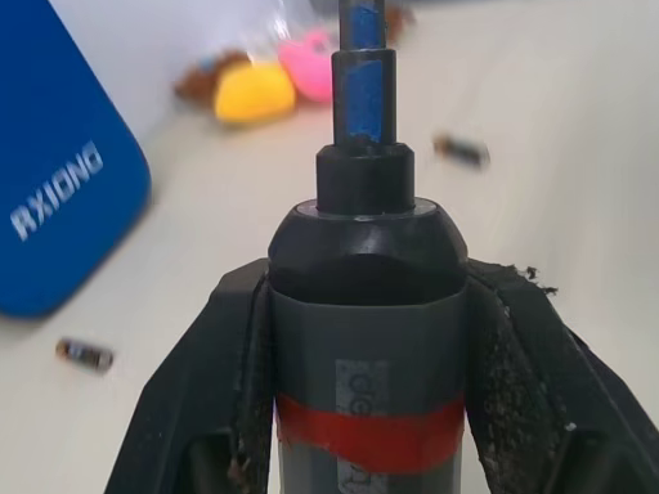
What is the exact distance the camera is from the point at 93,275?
430 millimetres

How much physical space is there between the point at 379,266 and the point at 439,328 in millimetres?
13

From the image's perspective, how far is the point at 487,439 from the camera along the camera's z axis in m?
0.079

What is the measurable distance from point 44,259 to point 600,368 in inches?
16.09

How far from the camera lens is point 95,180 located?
0.423m

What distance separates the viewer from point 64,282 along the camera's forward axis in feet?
1.320

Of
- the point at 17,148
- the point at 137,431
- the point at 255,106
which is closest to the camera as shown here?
the point at 137,431

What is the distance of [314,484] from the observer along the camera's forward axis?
0.278ft

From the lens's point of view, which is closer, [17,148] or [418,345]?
[418,345]

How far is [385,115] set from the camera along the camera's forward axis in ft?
0.265

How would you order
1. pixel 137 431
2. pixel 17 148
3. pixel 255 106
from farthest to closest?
1. pixel 255 106
2. pixel 17 148
3. pixel 137 431

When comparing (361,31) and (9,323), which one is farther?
(9,323)

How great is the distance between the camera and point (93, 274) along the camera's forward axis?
0.432 meters

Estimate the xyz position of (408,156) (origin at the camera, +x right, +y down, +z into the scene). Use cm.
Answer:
(1.3, -1.5, 8.2)

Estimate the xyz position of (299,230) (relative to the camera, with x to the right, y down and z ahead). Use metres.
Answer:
(-0.005, -0.003, 0.082)

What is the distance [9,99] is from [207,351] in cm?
38.1

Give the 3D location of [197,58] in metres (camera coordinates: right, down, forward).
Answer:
(-0.182, -0.261, 0.688)

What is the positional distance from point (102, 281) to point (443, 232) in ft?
1.303

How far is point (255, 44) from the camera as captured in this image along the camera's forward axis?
70.1 centimetres

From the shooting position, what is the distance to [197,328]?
7.2cm

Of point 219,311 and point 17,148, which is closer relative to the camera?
point 219,311

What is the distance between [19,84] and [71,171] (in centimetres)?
7.4
